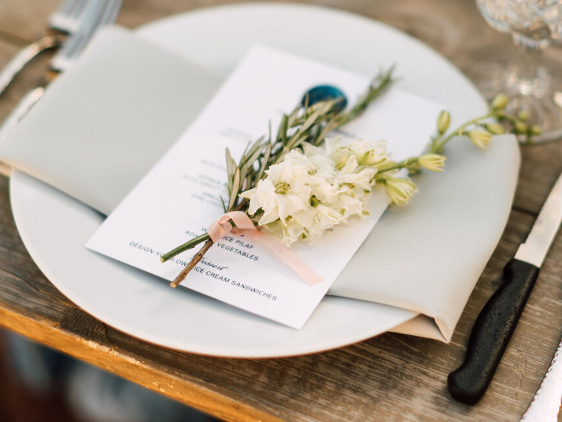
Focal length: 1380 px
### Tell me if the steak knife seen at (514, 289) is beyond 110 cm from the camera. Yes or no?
no

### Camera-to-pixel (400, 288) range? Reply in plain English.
Approximately 68.4 cm.

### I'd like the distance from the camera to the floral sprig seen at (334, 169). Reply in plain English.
Maybe 71.3 cm.

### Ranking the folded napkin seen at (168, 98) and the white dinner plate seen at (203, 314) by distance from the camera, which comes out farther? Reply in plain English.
The farther one is the folded napkin.

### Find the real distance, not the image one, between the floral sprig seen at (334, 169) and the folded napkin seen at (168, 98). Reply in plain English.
That's roughly 13.6 cm.

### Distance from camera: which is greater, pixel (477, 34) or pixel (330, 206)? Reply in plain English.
Looks like pixel (477, 34).

